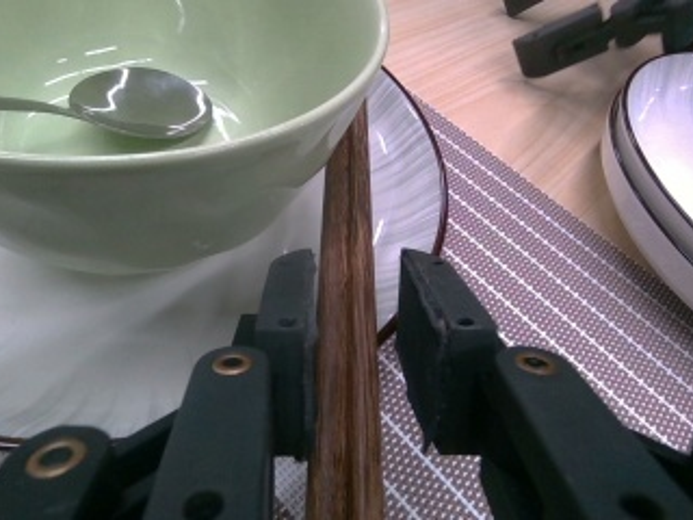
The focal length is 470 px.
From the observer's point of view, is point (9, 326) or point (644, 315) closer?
point (9, 326)

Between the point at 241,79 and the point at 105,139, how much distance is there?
0.051m

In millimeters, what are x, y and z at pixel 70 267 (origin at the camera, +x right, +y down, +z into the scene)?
(-63, 2, 103)

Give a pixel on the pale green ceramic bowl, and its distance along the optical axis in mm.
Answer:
[122,206], 77 mm

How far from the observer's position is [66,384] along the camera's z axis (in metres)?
0.111

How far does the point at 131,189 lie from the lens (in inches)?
2.90

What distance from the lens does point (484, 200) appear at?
196 mm

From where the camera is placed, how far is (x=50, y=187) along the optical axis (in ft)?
0.226

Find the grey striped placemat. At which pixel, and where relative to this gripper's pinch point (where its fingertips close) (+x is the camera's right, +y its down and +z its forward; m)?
(548, 293), offset (0.072, 0.005, 0.062)

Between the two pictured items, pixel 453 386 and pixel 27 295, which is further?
pixel 27 295

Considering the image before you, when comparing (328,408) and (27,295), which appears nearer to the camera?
(328,408)

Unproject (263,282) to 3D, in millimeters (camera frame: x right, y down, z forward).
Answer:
(-26, 7, 146)

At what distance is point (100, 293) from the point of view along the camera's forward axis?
0.129 m

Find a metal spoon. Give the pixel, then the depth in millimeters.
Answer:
(135,102), 149 millimeters

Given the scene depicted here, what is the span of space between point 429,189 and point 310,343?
85mm

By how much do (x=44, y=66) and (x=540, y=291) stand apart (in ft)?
0.597

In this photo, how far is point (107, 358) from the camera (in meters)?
0.120

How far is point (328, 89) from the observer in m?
0.134

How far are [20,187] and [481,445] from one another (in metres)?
0.083

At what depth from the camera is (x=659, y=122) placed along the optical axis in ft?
0.741
